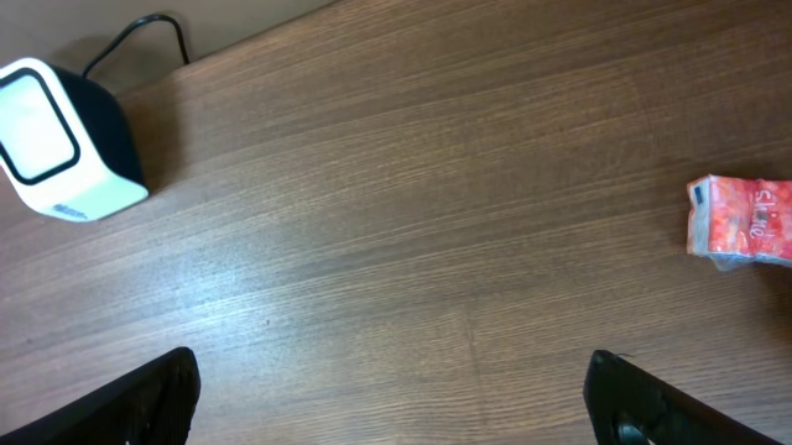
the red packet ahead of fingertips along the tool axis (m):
0.164
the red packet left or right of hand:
right
